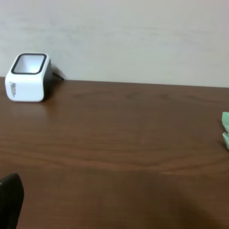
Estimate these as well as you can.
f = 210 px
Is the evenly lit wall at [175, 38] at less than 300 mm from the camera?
no
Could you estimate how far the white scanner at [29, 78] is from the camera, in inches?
18.8 in
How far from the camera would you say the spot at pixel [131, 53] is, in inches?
22.8 in
